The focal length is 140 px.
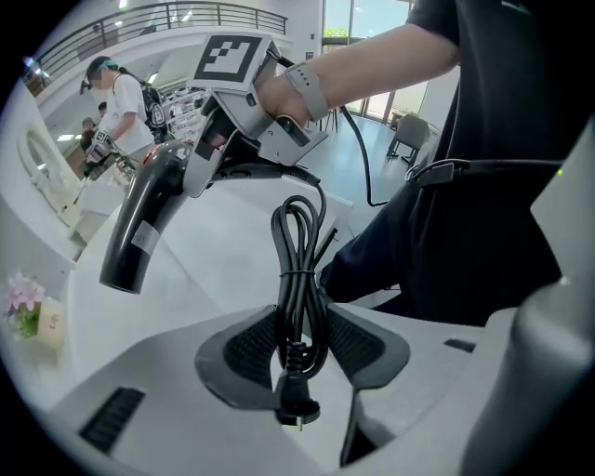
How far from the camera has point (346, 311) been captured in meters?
0.09

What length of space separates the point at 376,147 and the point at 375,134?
1.00 meters

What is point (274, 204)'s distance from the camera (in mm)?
377

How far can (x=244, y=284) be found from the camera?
0.27 m

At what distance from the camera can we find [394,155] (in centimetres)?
232.8

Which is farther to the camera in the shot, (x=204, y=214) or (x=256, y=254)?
(x=204, y=214)

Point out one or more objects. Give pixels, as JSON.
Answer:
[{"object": "bundled black cord", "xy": [295, 271]}]

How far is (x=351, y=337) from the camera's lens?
0.245 feet

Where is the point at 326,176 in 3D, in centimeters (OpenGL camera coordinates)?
(38.6, 85.7, -184.8)

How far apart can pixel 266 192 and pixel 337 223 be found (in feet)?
0.67

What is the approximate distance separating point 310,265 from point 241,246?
0.26 m

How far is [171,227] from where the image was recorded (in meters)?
0.35

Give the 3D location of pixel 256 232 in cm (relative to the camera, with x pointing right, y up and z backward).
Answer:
(-10.9, 1.2, -34.8)

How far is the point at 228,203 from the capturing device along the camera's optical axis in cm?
40.3

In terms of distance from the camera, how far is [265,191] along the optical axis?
1.172 feet

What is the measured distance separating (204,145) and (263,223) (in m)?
0.25

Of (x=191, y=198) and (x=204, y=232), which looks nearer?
(x=204, y=232)

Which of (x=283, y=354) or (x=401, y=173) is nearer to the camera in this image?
(x=283, y=354)
